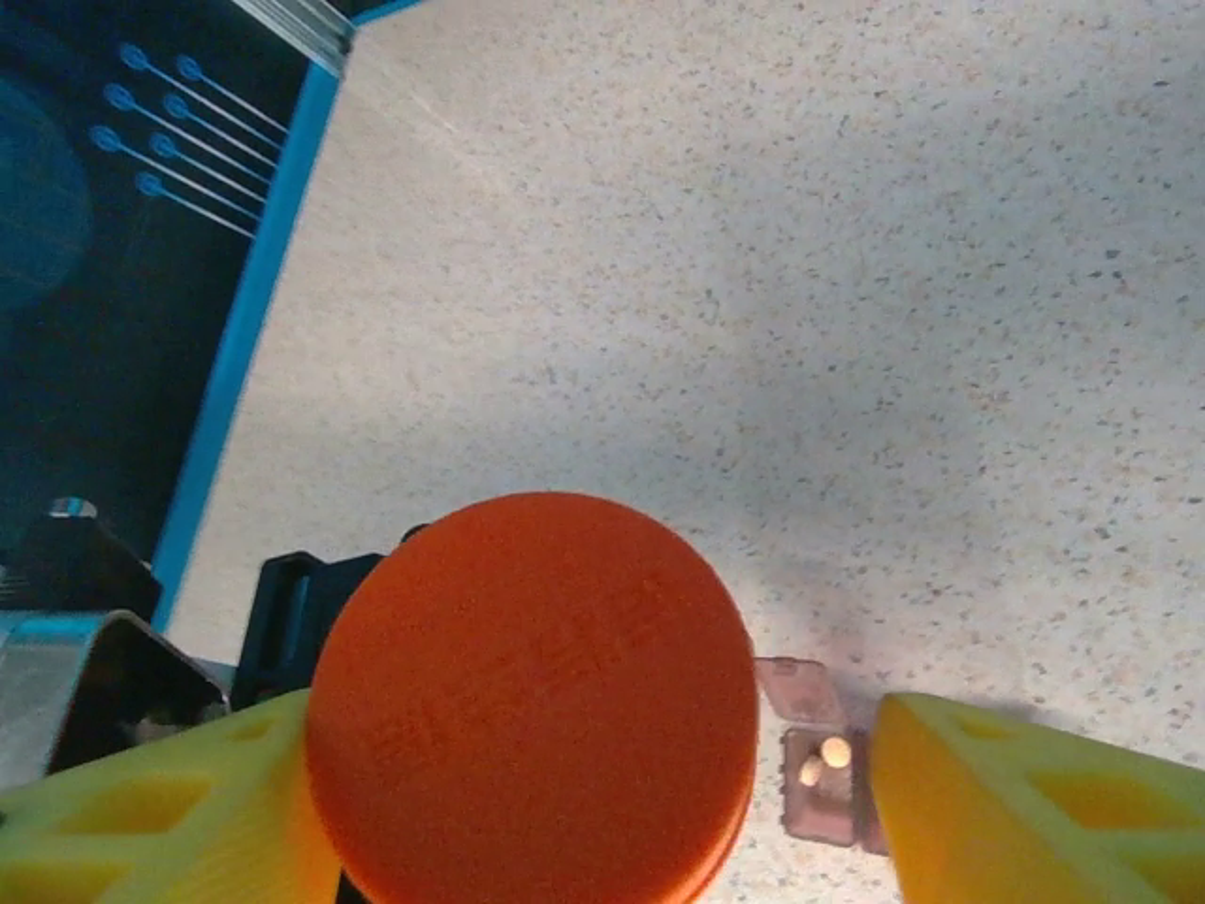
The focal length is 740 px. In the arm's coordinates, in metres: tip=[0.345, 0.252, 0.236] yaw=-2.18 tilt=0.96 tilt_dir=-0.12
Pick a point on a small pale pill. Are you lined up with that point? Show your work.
Small pale pill: at (835, 752)
Where the gripper would land, going straight down: (616, 733)
Error right in the image: about -0.041 m (measured parallel to the ground, though from here the point appears right of the landing spot)
Error up in the image: about -0.009 m
Image right, in the arm's axes = (cos(yaw), sin(yaw)) = (cos(-2.18), sin(-2.18)) = (-0.572, -0.820)
Image up, in the arm's axes = (-sin(yaw), cos(yaw)) = (0.820, -0.572)
Move = error right * image right + error up * image up = -0.041 * (-0.572, -0.820) + (-0.009) * (0.820, -0.572) = (0.016, 0.039) m
New position = tip + move = (0.345, 0.252) + (0.016, 0.039) = (0.361, 0.291) m
Distance to move = sqrt(0.016^2 + 0.039^2) = 0.042 m
Lined up (within 0.02 m)? 0.042 >= 0.02, so no
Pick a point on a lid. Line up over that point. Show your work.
Lid: at (533, 726)
Where the gripper would land, going straight down: (616, 733)
Error right in the image: about 0.005 m (measured parallel to the ground, though from here the point appears left of the landing spot)
Error up in the image: about 0.001 m
Image right, in the arm's axes = (cos(yaw), sin(yaw)) = (cos(-2.18), sin(-2.18)) = (-0.572, -0.820)
Image up, in the arm's axes = (-sin(yaw), cos(yaw)) = (0.820, -0.572)
Move = error right * image right + error up * image up = 0.005 * (-0.572, -0.820) + 0.001 * (0.820, -0.572) = (-0.002, -0.005) m
New position = tip + move = (0.345, 0.252) + (-0.002, -0.005) = (0.343, 0.247) m
Distance to move = sqrt((-0.002)^2 + (-0.005)^2) = 0.005 m
Lined up to begin with (within 0.02 m)? 0.005 < 0.02, so yes
